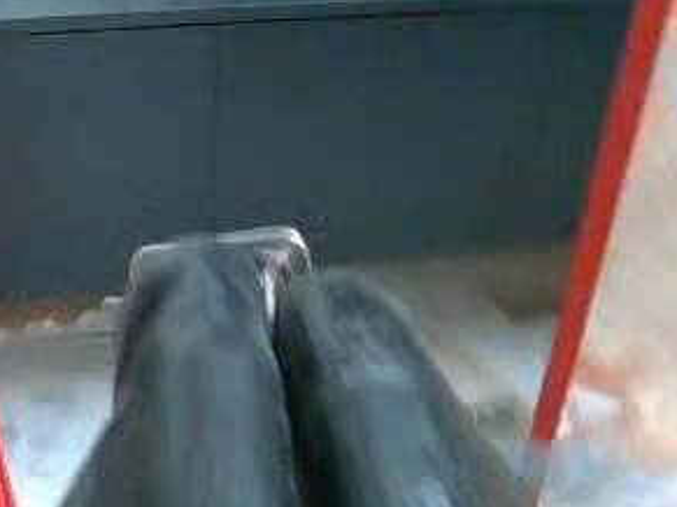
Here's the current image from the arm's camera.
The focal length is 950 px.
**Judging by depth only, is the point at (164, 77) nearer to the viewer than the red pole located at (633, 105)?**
No.

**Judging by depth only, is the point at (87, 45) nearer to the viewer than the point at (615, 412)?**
No.

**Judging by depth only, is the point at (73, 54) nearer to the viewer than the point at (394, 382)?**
No.

